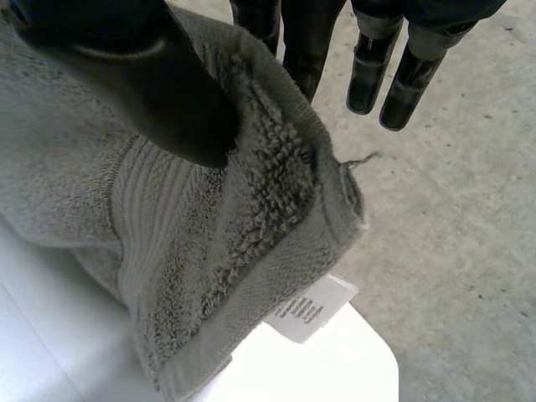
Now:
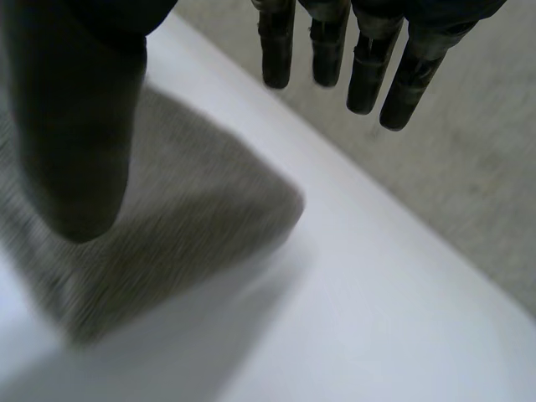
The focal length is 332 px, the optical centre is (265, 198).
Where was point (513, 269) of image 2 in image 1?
[383, 311]
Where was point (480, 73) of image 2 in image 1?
[361, 147]
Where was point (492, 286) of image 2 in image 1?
[365, 325]
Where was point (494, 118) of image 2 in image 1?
[371, 185]
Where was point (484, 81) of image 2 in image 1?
[364, 154]
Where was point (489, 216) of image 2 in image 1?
[366, 265]
